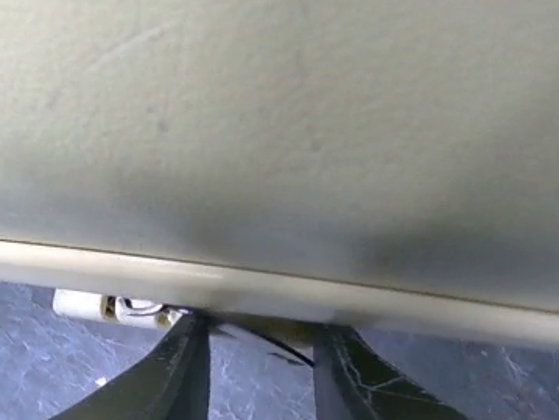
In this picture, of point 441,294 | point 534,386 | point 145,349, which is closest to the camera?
point 441,294

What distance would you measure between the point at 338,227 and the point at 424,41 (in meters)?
0.036

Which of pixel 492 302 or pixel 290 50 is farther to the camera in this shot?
pixel 492 302

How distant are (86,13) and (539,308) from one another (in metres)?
0.090

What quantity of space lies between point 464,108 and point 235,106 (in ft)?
0.094

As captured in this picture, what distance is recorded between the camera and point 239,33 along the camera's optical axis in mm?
72

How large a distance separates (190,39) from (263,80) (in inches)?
0.40

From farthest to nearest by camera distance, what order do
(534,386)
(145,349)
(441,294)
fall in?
(145,349)
(534,386)
(441,294)

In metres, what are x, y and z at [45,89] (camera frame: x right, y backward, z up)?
(-0.031, -0.082, 0.016)

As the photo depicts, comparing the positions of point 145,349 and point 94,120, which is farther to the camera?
point 145,349

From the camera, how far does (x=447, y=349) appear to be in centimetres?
22.4

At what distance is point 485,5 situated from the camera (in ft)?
0.212

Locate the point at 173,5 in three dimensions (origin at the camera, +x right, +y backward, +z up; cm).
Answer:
(-1.2, -7.0, 2.3)

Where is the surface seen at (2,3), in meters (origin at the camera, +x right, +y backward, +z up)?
(-0.033, -0.074, 0.025)

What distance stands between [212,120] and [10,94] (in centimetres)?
2.8

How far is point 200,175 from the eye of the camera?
0.090 metres

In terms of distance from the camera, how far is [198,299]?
11.7cm

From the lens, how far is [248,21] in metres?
0.070

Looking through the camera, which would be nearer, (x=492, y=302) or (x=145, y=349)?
(x=492, y=302)

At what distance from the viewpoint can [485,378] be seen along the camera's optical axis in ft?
0.717

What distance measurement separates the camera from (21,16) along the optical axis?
7.4 centimetres

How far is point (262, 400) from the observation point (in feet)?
0.768

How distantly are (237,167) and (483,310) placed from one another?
0.055 m
